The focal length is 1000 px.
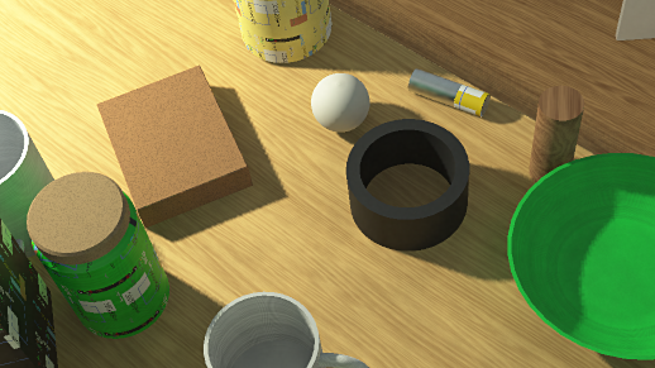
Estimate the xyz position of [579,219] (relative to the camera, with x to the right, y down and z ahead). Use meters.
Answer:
(0.202, 0.029, 0.802)

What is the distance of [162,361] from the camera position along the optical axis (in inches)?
30.34

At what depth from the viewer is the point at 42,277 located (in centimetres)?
82.4

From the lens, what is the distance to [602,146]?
1.824 meters

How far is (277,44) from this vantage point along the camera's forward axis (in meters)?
0.906

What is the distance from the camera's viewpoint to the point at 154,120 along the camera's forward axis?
87.0cm

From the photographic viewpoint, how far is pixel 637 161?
2.609 feet

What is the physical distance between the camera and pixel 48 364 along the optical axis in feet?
2.454

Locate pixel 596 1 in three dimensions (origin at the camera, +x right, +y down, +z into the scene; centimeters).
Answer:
(53.6, -36.2, 202.3)

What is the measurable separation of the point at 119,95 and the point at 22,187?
0.491 feet

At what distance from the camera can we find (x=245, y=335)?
2.453ft

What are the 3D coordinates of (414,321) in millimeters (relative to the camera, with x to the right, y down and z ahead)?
(67, 107, 771)

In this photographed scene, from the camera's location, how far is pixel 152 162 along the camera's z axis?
845 millimetres
